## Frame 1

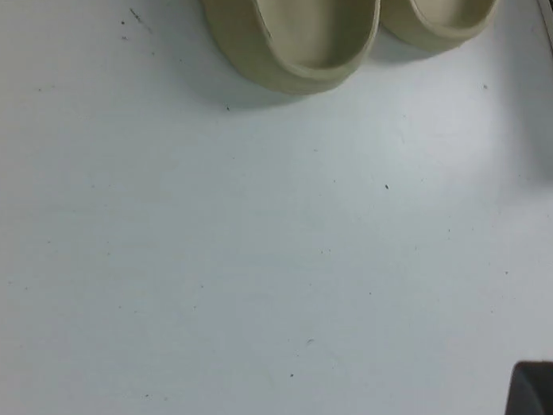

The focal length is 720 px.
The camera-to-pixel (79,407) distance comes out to twelve inches.
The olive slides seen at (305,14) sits fifteen inches from the camera.
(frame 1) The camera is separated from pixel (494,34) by eighteen inches.
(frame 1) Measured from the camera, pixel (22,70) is twelve inches away.
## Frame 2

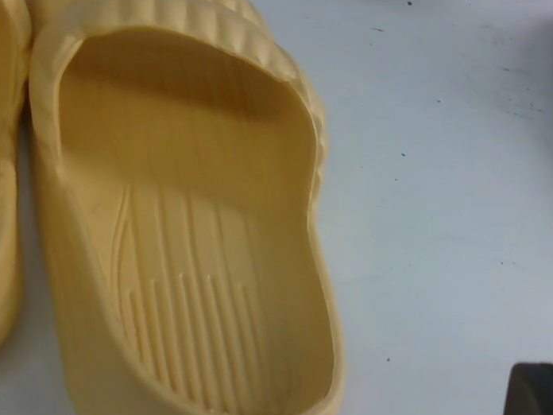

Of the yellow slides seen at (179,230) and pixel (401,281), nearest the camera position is the yellow slides seen at (179,230).
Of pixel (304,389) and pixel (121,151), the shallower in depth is pixel (304,389).
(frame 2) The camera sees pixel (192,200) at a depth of ten inches.
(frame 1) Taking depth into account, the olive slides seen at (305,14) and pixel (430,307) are seven inches apart.
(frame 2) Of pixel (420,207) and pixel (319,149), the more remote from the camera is pixel (420,207).
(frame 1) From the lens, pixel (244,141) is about fourteen inches away.
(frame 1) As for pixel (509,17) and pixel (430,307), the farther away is pixel (509,17).
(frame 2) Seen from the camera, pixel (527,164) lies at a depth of fourteen inches.
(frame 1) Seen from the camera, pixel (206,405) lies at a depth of thirteen inches.
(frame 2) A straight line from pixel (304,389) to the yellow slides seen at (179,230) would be three inches long.
